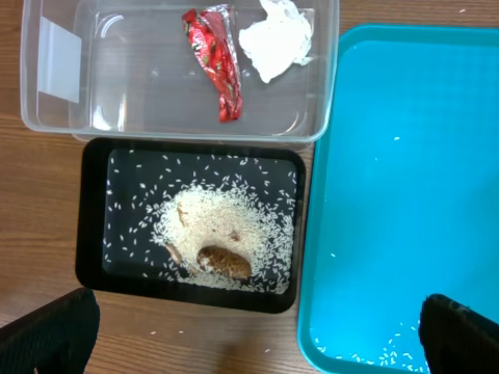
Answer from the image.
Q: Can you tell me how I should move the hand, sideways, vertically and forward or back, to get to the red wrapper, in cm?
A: left: 6.1 cm, up: 6.8 cm, forward: 36.2 cm
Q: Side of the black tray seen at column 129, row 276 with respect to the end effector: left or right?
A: left
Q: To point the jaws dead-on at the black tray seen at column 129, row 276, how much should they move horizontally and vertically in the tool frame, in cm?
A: left: 17.1 cm, down: 22.6 cm
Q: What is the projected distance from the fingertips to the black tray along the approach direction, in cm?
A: 27.2 cm
